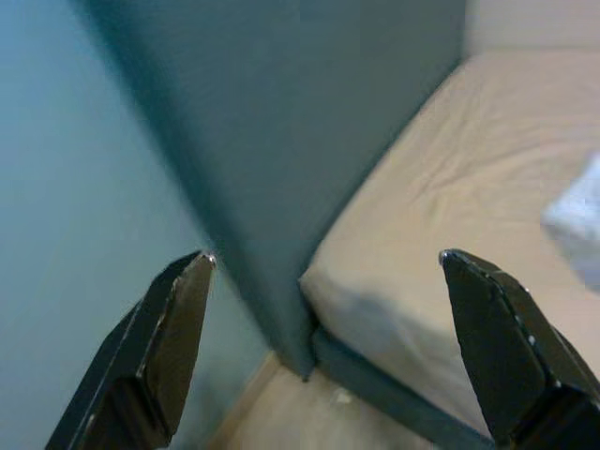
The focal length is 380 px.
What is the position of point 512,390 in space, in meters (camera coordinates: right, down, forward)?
(0.041, 0.033, 0.075)

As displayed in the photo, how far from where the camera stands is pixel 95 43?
1.161 feet

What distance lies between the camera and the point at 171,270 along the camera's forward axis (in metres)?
0.09

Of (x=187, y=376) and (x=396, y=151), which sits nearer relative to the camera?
(x=187, y=376)

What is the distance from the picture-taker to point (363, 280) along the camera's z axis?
0.51 meters

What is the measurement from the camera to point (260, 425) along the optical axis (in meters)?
0.82

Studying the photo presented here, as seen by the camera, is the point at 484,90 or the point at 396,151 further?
the point at 484,90

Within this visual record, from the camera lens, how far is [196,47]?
0.35 meters

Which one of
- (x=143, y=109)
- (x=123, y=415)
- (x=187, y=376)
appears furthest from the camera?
(x=143, y=109)

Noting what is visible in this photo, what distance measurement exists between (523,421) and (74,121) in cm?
42.5

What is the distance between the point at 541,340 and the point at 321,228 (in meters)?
0.54

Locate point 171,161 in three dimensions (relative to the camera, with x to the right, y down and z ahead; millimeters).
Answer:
(-152, -71, 438)

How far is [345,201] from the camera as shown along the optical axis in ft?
2.12

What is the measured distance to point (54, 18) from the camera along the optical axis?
13.13 inches

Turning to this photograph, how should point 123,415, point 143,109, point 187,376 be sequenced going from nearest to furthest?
1. point 123,415
2. point 187,376
3. point 143,109

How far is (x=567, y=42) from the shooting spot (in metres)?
0.83

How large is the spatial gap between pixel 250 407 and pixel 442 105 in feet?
2.51

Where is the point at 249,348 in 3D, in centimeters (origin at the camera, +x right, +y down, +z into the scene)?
(-10.9, 25.1, 77.0)

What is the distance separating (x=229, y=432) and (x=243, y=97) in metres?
0.70

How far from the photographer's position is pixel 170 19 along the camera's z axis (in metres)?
0.32

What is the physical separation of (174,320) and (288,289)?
20.36 inches

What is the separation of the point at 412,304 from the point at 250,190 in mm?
242

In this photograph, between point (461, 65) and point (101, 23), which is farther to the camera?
point (461, 65)
